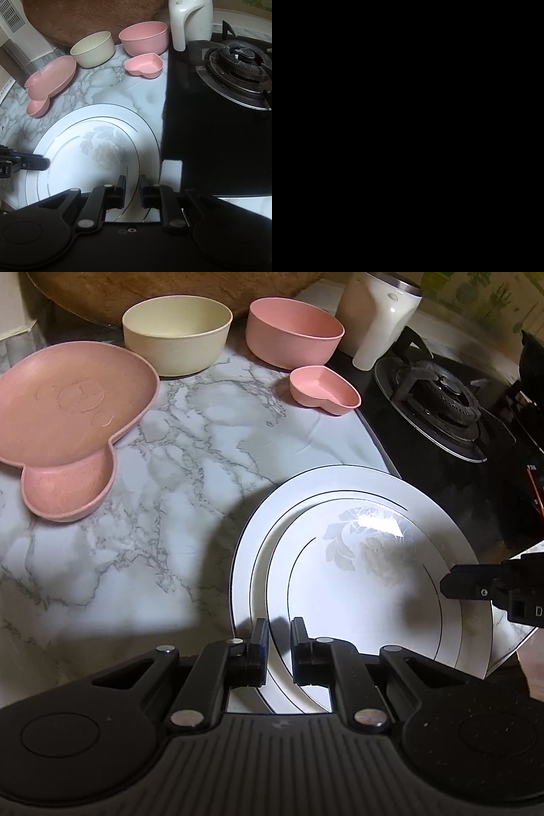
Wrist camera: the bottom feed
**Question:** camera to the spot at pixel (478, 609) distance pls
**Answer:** About 0.20m from the camera.

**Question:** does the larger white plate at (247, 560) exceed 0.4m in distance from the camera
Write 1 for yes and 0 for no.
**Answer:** 0

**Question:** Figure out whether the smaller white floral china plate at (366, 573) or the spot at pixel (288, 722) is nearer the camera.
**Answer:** Pretty sure it's the spot at pixel (288, 722).

